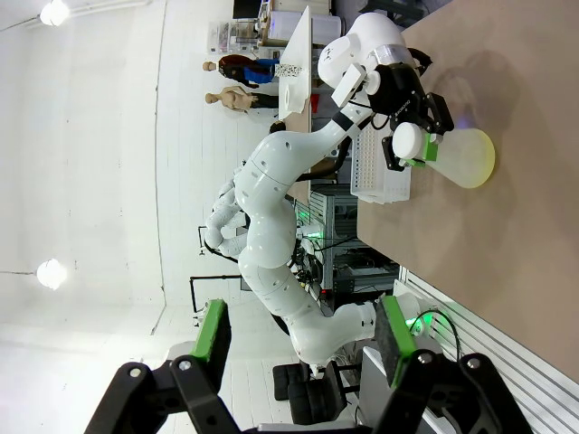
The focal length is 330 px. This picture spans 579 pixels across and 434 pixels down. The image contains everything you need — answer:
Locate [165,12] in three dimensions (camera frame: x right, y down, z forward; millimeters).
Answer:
(-2016, -3361, 4230)

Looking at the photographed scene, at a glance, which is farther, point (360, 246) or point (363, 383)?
point (360, 246)

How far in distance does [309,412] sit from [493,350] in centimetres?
225.9

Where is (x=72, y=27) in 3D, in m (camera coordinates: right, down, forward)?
(-3.669, -3.268, 3.927)

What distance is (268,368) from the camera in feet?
11.118

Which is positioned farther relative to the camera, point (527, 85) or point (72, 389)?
point (72, 389)

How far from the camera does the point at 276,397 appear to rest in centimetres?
289.0

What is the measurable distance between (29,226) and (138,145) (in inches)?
96.47

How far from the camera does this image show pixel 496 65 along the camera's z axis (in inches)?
16.68

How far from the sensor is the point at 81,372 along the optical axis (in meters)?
3.054

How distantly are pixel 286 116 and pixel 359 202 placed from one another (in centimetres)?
154.9

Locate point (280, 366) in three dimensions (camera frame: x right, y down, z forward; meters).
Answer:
(-0.104, 1.505, 3.179)

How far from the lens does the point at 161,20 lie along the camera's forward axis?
4.249 m

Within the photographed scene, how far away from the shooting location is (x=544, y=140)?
0.352m

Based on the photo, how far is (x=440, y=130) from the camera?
0.404m

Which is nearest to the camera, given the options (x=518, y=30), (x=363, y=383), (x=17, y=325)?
(x=518, y=30)

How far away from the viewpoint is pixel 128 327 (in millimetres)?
4169

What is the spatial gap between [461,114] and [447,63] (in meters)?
0.118

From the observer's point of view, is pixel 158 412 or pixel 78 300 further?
pixel 78 300

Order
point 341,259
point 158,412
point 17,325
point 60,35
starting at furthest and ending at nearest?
point 60,35 > point 17,325 > point 341,259 > point 158,412

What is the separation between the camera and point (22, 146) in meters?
4.054

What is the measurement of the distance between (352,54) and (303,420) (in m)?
2.685

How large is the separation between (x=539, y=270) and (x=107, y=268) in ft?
18.008
